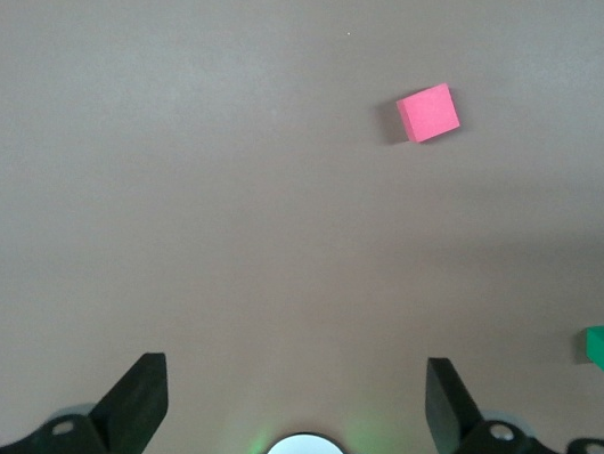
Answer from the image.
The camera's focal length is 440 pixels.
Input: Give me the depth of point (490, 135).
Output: ~614 millimetres
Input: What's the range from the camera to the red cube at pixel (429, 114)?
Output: ~559 millimetres
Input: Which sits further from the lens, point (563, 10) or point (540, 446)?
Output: point (563, 10)
